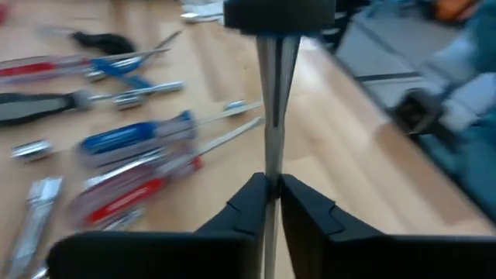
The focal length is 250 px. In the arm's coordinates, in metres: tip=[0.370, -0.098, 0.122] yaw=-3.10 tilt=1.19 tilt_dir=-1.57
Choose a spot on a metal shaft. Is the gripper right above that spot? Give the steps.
Metal shaft: at (276, 49)
Spot straight below the gripper: (273, 185)
Gap right in the image ≈ -0.008 m
Gap up in the image ≈ 0.005 m
Image right, in the arm's axes = (cos(yaw), sin(yaw)) = (cos(-3.10), sin(-3.10)) = (-0.999, -0.042)
Image up, in the arm's axes = (-sin(yaw), cos(yaw)) = (0.042, -0.999)
Move = gap right · image right + gap up · image up = -0.008 · (-0.999, -0.042) + 0.005 · (0.042, -0.999) = (0.008, -0.005) m
Goal = tip + move = (0.370, -0.098) + (0.008, -0.005) = (0.378, -0.103) m
Distance to move = √(0.008² + (-0.005)²) = 0.009 m
Lined up (within 0.02 m)? 0.009 < 0.02, so yes
